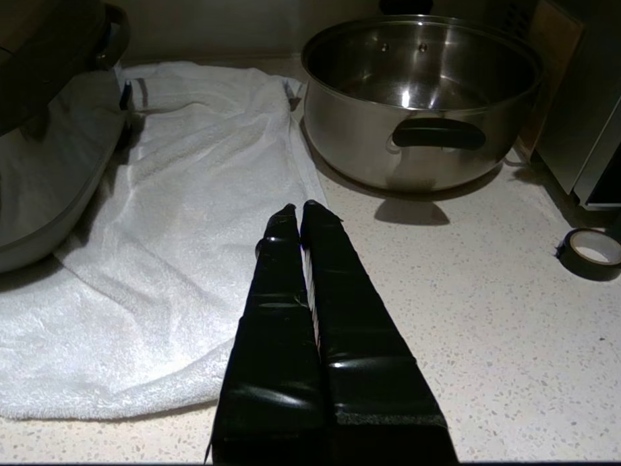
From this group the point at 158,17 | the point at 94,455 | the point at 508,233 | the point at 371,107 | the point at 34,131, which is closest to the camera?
the point at 94,455

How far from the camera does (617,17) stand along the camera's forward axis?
16.36 inches

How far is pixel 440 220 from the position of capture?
47.9cm

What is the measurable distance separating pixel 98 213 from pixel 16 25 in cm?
18.3

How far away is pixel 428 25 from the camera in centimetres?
59.2

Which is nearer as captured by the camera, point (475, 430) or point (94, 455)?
point (94, 455)

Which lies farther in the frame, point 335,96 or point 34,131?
point 335,96

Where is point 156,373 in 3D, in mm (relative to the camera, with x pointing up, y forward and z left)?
(-110, 327, 121)

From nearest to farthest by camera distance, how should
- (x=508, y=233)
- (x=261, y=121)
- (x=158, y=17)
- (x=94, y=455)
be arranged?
(x=94, y=455), (x=508, y=233), (x=261, y=121), (x=158, y=17)

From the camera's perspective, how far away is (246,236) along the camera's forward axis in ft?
1.427

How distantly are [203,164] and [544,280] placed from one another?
0.385 meters

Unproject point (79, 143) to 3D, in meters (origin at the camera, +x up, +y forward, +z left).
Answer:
(0.083, 0.379, 0.213)

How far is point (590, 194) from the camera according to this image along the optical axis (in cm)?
45.3

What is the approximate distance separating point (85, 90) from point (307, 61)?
0.236m

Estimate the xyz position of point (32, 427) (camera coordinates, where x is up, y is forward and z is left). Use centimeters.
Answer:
(-14.5, 29.8, 20.6)

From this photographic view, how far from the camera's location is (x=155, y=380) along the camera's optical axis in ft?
1.026

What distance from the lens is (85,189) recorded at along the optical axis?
0.393 metres

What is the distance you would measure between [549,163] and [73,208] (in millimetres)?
505

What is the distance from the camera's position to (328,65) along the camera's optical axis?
1.836 ft

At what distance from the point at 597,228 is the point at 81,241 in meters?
0.534

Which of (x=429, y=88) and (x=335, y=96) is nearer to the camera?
(x=335, y=96)

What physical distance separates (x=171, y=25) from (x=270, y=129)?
0.844ft

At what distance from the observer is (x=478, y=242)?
0.459 metres
